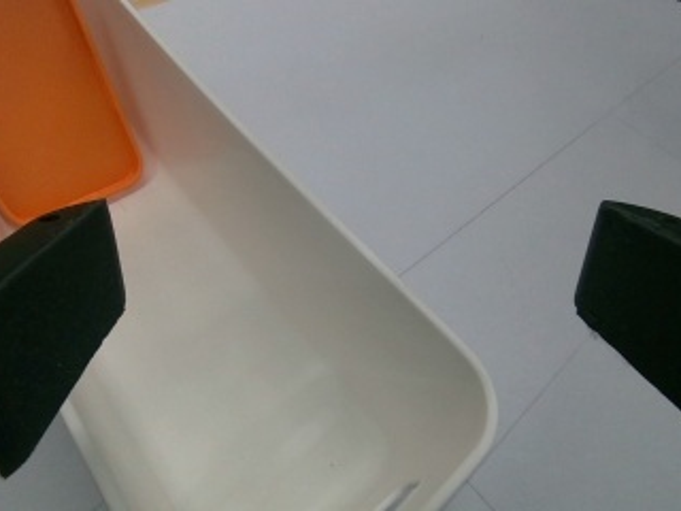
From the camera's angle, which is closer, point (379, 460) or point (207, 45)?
point (379, 460)

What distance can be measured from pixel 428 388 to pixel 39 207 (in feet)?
0.70

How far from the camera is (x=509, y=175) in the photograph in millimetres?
320

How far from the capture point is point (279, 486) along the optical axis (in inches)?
7.54

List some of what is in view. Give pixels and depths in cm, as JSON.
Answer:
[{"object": "orange phone case", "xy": [18, 107], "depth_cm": 21.4}, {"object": "white bin", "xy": [379, 320], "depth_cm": 16.3}]

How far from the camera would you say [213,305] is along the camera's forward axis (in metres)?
0.23

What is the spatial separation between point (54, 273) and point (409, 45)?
1.243 ft

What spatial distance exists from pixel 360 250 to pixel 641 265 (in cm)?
8.6

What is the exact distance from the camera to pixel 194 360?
0.21 m

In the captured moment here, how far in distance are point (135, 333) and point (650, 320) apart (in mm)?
205

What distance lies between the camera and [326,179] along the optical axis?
0.29m

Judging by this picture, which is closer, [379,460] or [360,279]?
[360,279]

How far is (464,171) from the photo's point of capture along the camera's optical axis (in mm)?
316

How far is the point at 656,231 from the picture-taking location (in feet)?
0.25

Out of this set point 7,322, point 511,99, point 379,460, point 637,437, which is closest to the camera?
point 7,322

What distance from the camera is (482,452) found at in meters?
0.12

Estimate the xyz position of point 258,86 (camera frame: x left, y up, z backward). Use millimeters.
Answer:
(59, 122, -330)

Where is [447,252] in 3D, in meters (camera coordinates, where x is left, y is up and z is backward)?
(-0.063, 0.002, -0.276)
